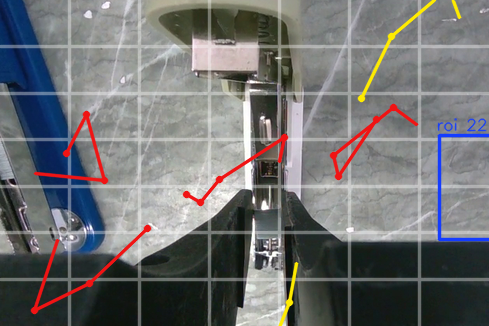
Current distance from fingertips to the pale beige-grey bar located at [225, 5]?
Approximately 4.1 inches
